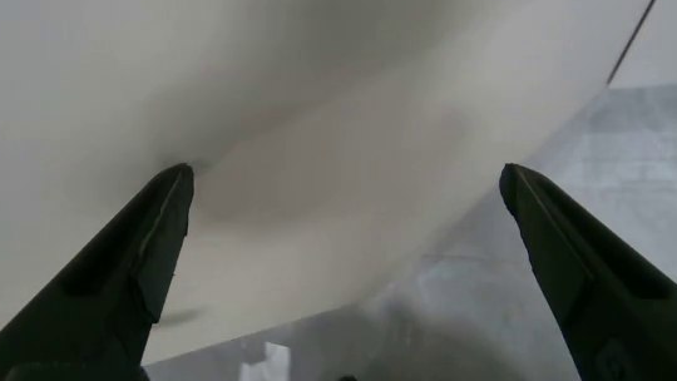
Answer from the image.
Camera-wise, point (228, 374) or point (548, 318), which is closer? Point (548, 318).
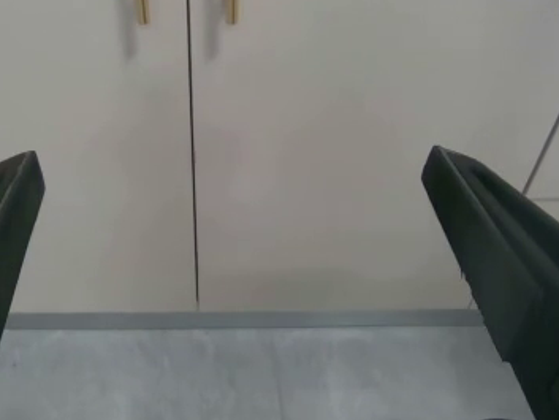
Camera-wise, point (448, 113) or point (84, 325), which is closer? Point (448, 113).
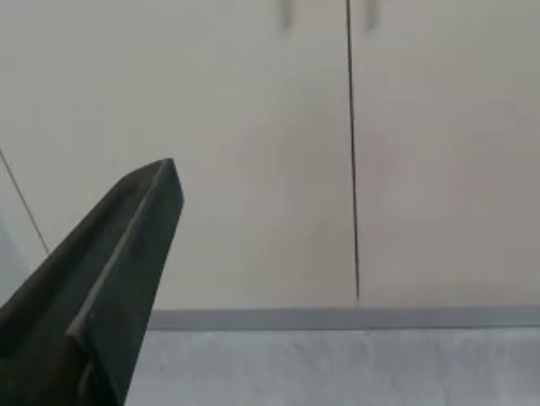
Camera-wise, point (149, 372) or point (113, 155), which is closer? Point (113, 155).
